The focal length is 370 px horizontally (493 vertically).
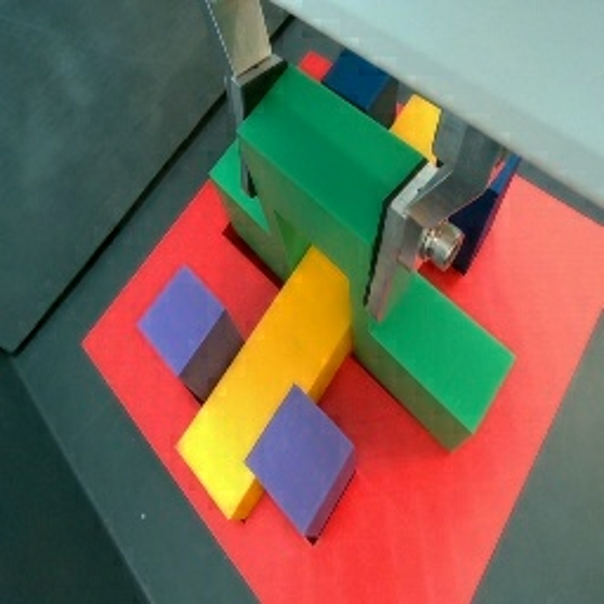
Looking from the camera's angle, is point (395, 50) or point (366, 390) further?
point (366, 390)

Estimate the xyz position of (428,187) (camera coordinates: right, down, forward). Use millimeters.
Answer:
(38, -25, 106)

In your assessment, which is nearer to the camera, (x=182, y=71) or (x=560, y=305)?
(x=560, y=305)

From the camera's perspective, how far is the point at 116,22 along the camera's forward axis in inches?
12.02

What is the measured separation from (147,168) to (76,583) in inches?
9.56

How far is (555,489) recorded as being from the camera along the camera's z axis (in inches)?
8.41

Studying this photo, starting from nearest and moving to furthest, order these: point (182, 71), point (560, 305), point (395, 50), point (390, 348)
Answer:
point (395, 50) < point (390, 348) < point (560, 305) < point (182, 71)

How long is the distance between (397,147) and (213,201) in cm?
15.4

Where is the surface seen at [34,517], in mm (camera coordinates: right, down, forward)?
(-151, 93, 212)

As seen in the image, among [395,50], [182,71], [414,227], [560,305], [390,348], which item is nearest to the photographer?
[395,50]

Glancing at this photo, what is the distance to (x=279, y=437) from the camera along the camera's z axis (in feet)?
0.464

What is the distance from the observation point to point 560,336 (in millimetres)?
190

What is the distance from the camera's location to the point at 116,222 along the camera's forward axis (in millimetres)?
321

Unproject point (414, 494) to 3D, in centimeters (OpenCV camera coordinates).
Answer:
(5.8, 6.9, 17.8)

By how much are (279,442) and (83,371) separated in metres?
0.216

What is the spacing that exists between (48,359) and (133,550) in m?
0.140

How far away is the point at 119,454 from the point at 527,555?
0.262 metres

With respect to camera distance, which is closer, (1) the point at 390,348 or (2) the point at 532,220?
(1) the point at 390,348

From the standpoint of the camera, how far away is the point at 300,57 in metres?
0.365

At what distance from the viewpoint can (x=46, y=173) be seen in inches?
11.58

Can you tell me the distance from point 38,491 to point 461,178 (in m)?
0.267

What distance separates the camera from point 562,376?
0.184 m

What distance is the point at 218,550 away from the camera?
230 mm
